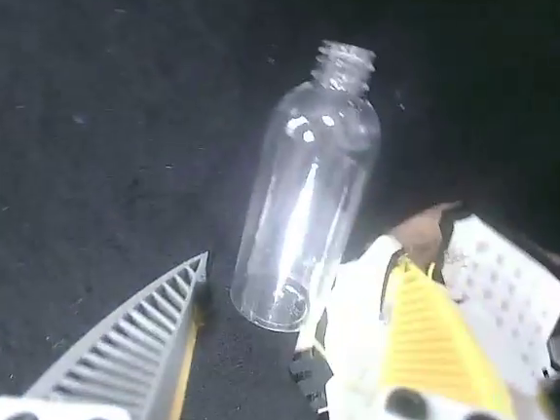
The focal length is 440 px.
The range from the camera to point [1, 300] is 23.7 centimetres.
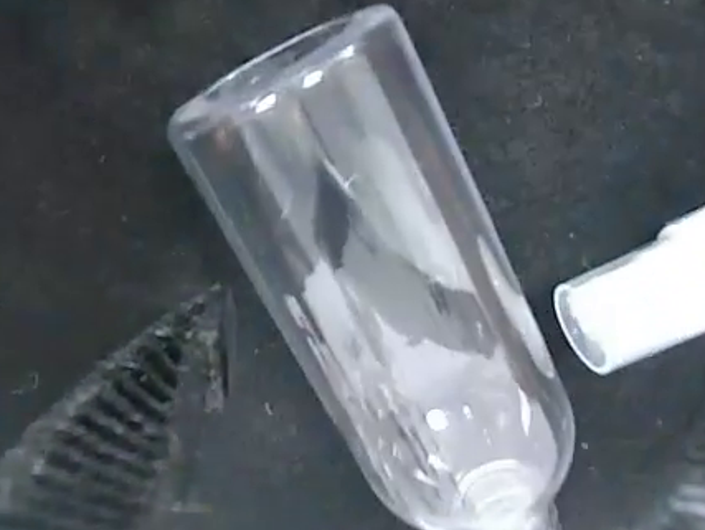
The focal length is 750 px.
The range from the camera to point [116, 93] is 14.2 centimetres.
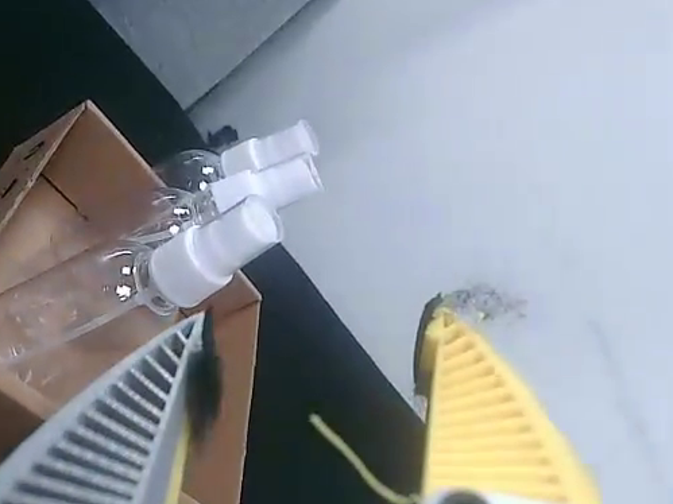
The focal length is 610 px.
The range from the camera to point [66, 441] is 8.7 centimetres.
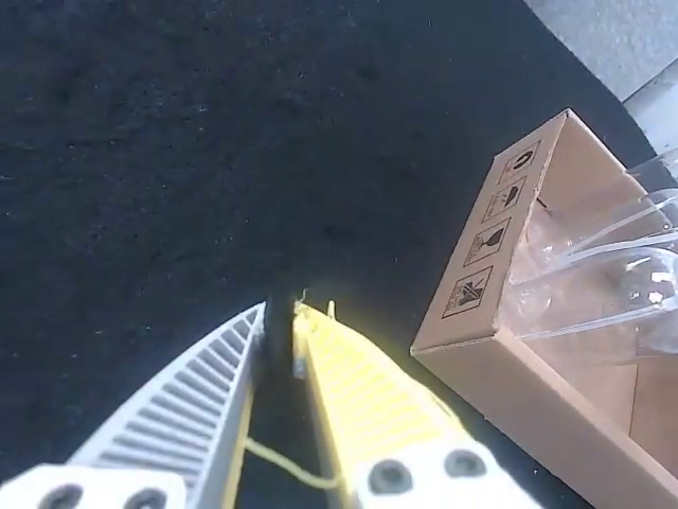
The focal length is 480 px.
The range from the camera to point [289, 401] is 18.4 centimetres.
